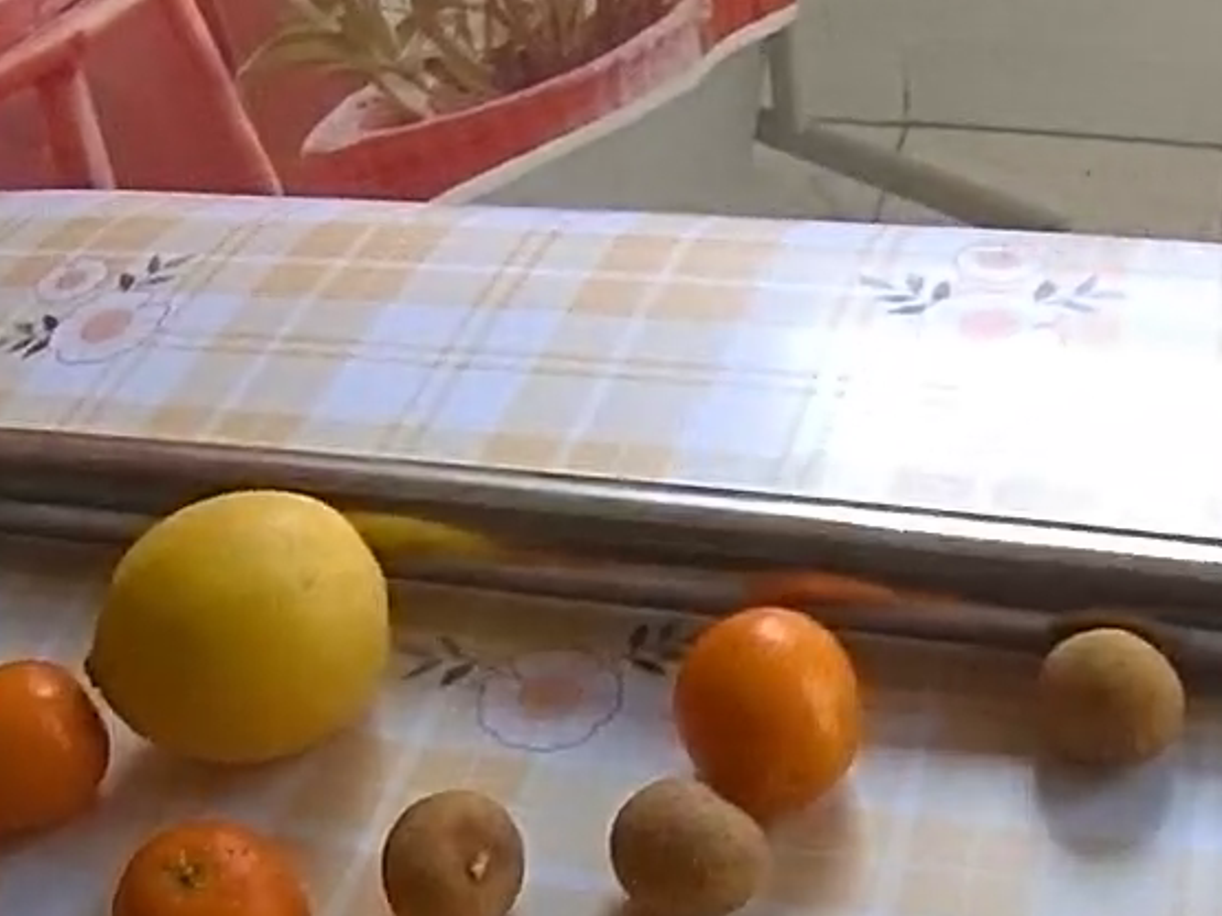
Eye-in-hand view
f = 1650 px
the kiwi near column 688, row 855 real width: 1.1 inches
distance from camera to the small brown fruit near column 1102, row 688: 12.4 inches
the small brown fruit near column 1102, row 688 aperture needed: 1.1 inches
